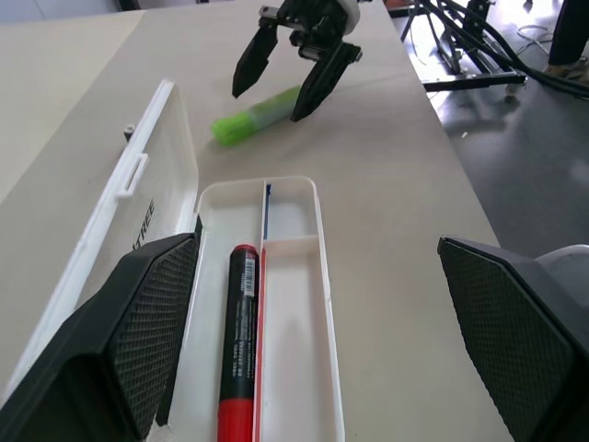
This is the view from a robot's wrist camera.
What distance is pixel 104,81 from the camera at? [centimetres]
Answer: 44.5
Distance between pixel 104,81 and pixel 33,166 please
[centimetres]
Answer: 16.2
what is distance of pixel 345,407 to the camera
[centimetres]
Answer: 17.4
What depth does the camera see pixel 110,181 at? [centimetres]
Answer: 14.3
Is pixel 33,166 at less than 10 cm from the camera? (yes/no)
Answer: no
